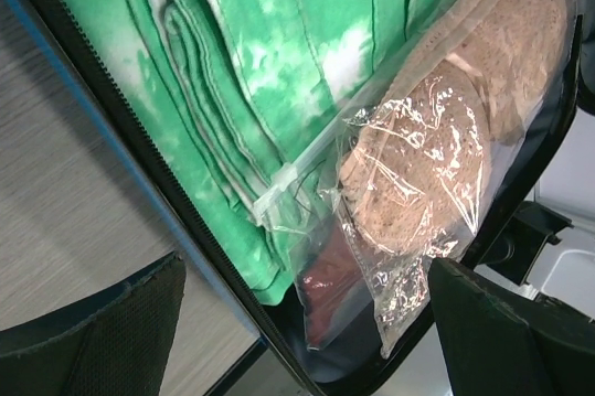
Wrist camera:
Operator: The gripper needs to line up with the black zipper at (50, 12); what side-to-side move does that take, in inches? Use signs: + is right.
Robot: -2.8
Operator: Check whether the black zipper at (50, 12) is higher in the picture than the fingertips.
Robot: Yes
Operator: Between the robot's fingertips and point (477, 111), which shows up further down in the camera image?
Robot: The robot's fingertips
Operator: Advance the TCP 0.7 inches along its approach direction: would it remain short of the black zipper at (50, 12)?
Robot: Yes
